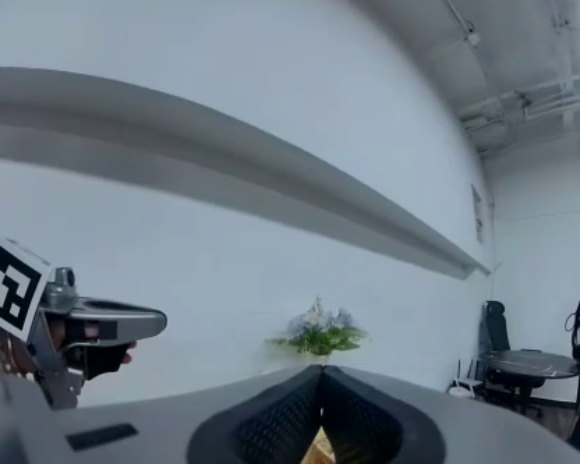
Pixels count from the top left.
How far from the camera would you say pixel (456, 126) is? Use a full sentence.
The z-distance from the camera to pixel (456, 126) is 159.9 cm.
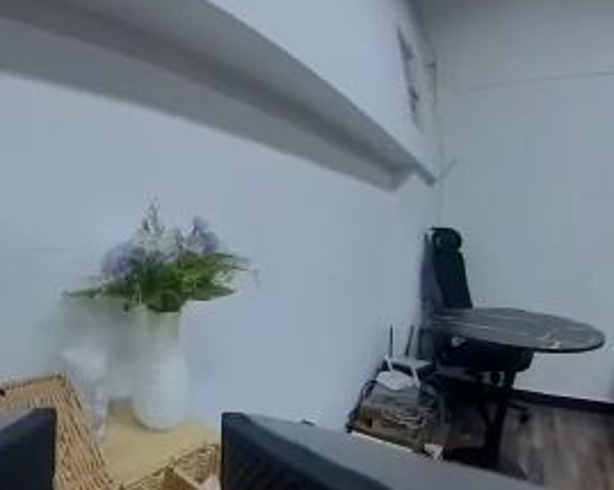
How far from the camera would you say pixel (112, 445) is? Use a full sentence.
The z-distance from the camera to pixel (112, 445) is 40.5 cm.
